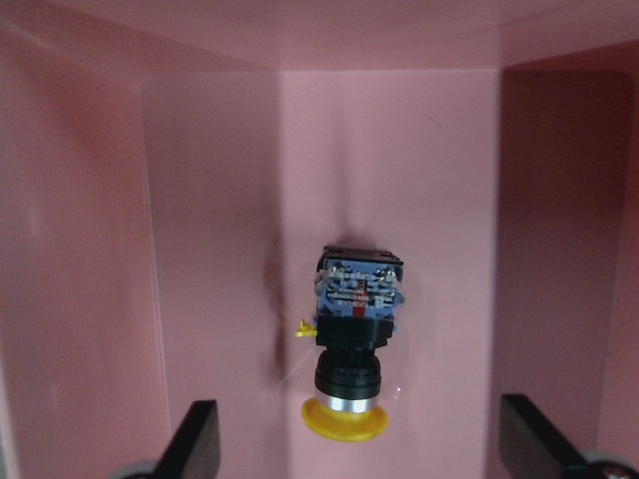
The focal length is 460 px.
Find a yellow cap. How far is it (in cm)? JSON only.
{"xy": [337, 426], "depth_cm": 19.2}
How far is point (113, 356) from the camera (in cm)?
17.5
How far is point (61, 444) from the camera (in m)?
0.14
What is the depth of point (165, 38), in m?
0.15
